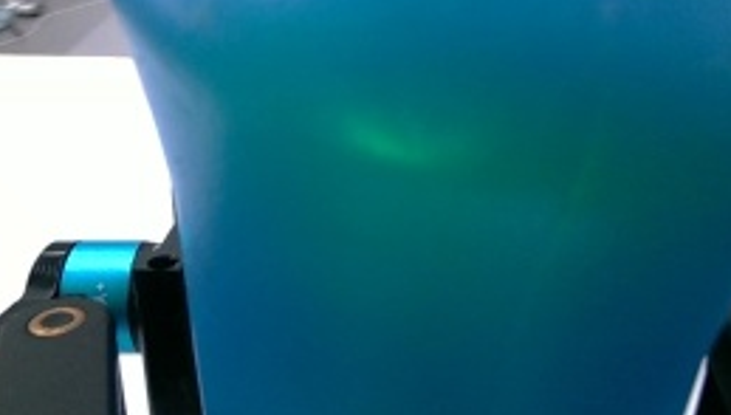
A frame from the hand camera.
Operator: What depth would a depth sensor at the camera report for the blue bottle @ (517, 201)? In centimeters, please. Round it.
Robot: about 5 centimetres
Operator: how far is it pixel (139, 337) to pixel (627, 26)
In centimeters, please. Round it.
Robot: about 8 centimetres
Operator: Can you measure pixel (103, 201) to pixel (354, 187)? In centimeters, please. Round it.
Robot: about 31 centimetres
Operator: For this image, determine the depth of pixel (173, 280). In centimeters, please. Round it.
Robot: about 9 centimetres
